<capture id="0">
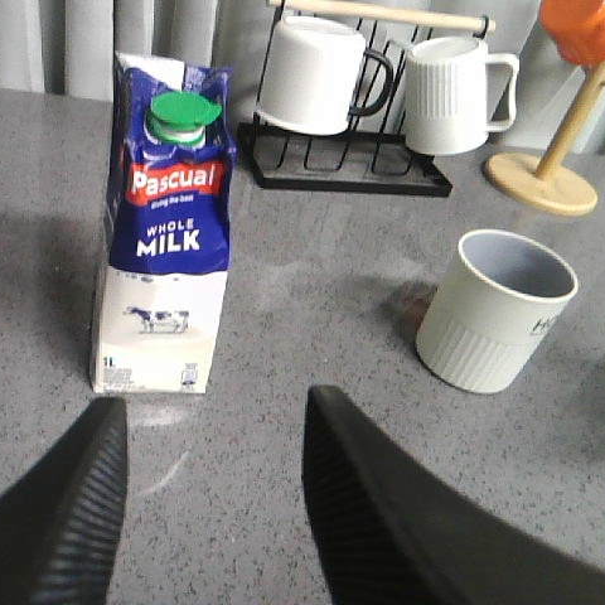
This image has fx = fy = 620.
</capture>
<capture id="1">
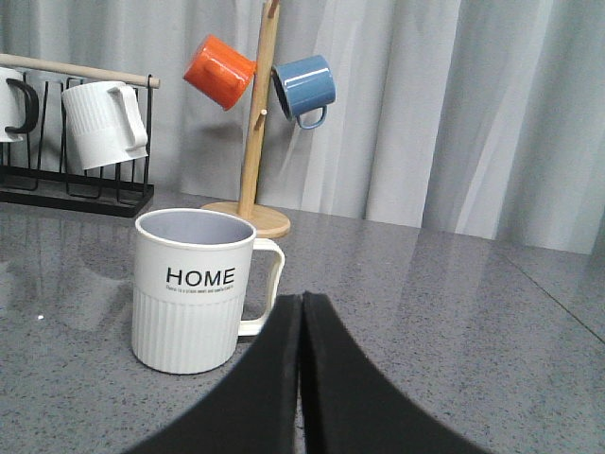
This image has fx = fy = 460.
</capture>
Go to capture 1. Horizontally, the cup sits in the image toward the left.
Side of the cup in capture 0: right.
